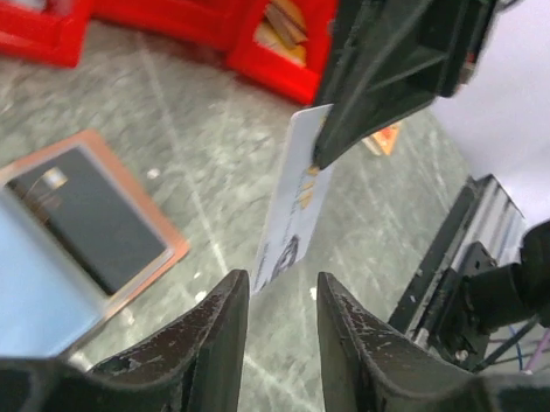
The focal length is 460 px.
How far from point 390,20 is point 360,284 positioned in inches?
11.17

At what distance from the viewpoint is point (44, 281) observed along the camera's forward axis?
0.789 ft

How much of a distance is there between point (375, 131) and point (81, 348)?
194 millimetres

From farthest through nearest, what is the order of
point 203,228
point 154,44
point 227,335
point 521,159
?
point 521,159, point 154,44, point 203,228, point 227,335

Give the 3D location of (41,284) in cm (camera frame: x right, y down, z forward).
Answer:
(-12.2, 4.1, 23.9)

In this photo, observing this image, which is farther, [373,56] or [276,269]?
[276,269]

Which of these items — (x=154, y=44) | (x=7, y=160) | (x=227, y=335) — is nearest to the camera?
(x=227, y=335)

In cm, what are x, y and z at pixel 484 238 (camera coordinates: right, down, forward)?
(28.5, 4.4, 61.2)

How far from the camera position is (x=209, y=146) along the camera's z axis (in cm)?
37.5

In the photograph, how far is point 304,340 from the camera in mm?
348

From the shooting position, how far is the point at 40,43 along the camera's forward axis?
0.281 metres

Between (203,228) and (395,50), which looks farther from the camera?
(203,228)

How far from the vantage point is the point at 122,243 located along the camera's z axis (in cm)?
28.2

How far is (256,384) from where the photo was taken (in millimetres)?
307

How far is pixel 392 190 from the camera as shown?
0.521 m

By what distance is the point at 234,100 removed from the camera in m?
0.418

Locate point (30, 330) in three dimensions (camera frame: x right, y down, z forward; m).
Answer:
(-0.121, 0.062, 0.227)

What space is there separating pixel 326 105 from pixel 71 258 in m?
0.170

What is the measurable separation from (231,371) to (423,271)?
1.402ft

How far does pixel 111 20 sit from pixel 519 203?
2.155ft

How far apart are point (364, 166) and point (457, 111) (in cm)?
29.8

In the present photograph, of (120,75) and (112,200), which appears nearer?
(112,200)

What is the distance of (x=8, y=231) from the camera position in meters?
0.240
